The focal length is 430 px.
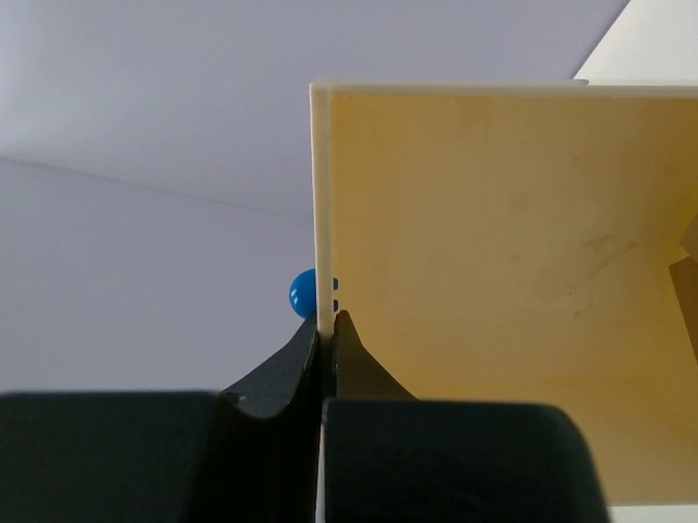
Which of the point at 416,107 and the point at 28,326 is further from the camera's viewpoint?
the point at 28,326

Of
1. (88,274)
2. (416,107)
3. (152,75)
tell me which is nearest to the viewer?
(416,107)

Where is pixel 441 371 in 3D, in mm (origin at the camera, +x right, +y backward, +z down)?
(45, -206, 52)

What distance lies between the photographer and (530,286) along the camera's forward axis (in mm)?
207

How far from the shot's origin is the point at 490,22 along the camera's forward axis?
0.446 metres

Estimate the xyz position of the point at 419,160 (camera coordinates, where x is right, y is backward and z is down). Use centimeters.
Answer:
(3.0, -17.8, -4.3)

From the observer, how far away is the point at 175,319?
2.112 feet

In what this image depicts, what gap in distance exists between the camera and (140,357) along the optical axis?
0.607m

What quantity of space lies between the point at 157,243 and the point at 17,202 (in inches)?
9.01

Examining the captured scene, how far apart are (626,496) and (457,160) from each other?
0.156m

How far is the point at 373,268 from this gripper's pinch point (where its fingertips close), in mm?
49

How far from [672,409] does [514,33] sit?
408 millimetres

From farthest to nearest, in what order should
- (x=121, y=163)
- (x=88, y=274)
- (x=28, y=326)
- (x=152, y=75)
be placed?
1. (x=121, y=163)
2. (x=88, y=274)
3. (x=28, y=326)
4. (x=152, y=75)

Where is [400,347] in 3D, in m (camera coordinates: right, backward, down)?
(0.025, -0.203, 0.039)

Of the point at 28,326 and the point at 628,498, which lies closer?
the point at 628,498

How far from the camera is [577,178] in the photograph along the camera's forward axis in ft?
0.636

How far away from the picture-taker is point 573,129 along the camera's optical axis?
18.3 cm

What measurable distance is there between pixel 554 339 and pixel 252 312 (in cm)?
52.8

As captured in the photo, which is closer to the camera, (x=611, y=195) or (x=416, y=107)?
(x=416, y=107)

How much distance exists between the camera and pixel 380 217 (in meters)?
0.186

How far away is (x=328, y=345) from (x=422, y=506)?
78 mm

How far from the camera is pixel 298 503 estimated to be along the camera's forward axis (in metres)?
0.071

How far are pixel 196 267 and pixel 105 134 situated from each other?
24.3 cm

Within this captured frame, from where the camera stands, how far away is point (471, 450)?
31 mm

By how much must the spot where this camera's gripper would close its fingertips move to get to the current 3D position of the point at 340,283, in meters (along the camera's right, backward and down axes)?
(0.003, -0.042, -0.009)

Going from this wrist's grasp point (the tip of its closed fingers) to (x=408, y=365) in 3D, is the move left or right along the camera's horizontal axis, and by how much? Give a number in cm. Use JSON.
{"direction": "right", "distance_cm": 3.5}

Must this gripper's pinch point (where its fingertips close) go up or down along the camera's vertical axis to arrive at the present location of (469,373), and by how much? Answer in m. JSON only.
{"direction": "down", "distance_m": 0.036}
